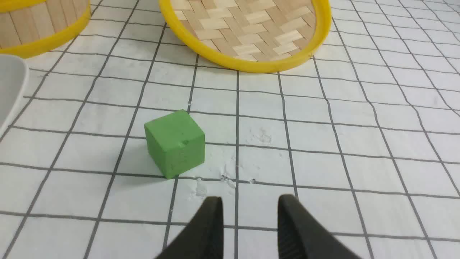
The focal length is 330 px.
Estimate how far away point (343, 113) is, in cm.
33.5
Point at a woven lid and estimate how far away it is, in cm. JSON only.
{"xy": [256, 30], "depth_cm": 40.1}
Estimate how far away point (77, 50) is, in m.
0.363
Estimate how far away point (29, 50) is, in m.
0.341
